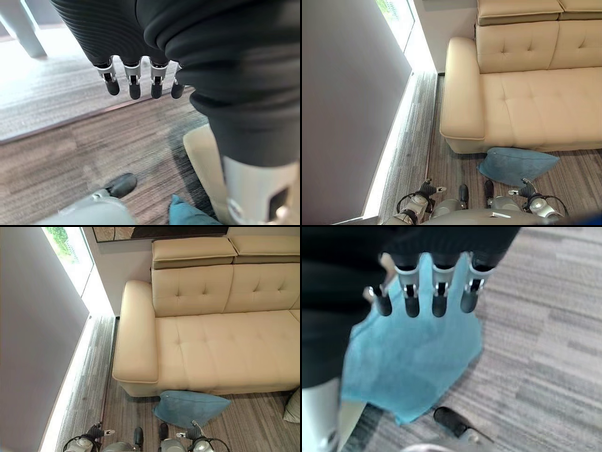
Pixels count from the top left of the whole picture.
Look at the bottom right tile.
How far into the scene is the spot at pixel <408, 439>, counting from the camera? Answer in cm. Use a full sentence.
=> From where the picture was taken, the spot at pixel <408, 439> is about 56.2 centimeters away.
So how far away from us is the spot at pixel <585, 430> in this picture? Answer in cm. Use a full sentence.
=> The range from the camera to the spot at pixel <585, 430> is 51.2 centimeters.
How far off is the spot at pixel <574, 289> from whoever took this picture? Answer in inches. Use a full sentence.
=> The distance between the lens and the spot at pixel <574, 289> is 24.7 inches.
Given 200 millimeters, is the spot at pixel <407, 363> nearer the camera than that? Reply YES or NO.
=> NO
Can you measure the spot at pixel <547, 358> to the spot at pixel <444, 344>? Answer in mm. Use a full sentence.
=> Measured point to point, the spot at pixel <547, 358> and the spot at pixel <444, 344> are 302 millimeters apart.
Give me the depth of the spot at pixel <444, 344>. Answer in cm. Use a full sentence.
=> In this image, the depth of the spot at pixel <444, 344> is roughly 49.0 centimeters.
